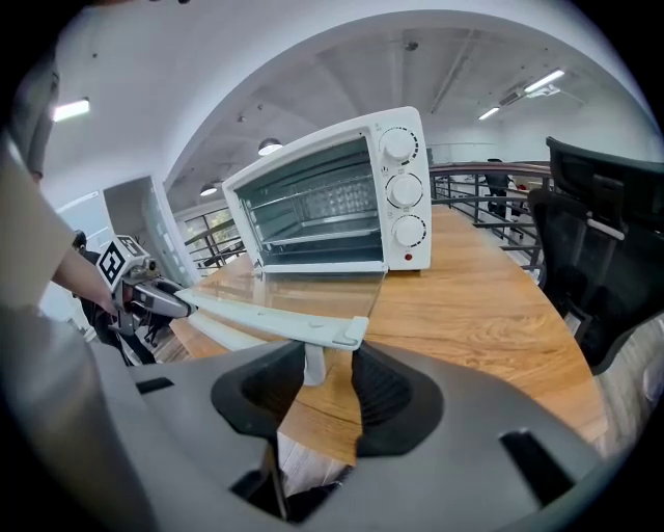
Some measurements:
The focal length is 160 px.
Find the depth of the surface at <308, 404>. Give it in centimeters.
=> 12.8 cm
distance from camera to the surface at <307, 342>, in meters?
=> 0.091 m
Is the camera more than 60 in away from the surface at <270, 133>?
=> yep
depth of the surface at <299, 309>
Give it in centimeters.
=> 27.3 cm
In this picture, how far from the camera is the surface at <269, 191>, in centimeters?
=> 41.2 cm
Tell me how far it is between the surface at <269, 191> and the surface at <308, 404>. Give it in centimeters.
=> 48.1 cm
